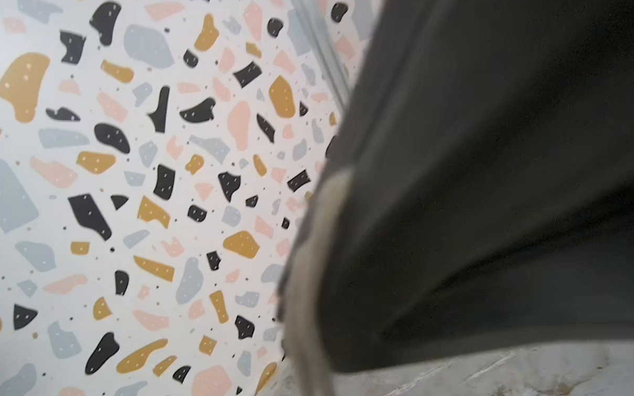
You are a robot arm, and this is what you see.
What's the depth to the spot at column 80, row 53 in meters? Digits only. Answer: 0.473
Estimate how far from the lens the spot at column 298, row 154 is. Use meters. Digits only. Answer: 0.680
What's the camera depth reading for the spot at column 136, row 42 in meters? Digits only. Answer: 0.516
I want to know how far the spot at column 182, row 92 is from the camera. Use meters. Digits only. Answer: 0.550
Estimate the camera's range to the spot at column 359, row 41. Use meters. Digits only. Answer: 0.686
